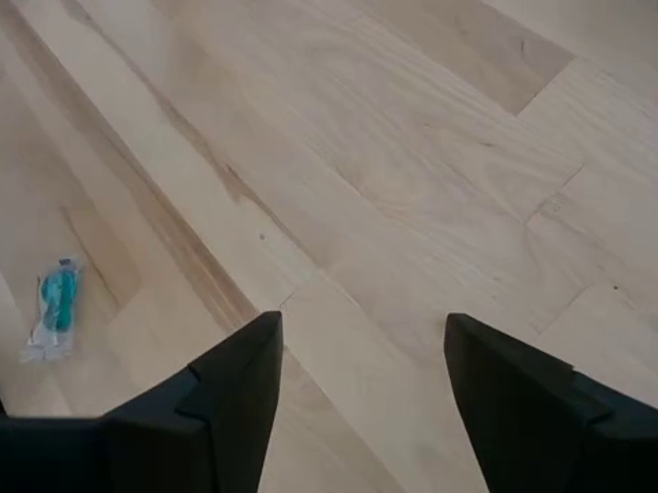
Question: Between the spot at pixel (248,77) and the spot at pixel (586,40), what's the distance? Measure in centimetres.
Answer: approximately 21.6 centimetres

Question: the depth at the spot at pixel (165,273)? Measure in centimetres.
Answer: approximately 29.4 centimetres

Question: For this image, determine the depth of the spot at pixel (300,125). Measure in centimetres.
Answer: approximately 29.6 centimetres

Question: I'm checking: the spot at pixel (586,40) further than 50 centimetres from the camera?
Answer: no

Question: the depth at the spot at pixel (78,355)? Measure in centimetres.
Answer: approximately 29.6 centimetres

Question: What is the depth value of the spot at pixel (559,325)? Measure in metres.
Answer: approximately 0.218 metres

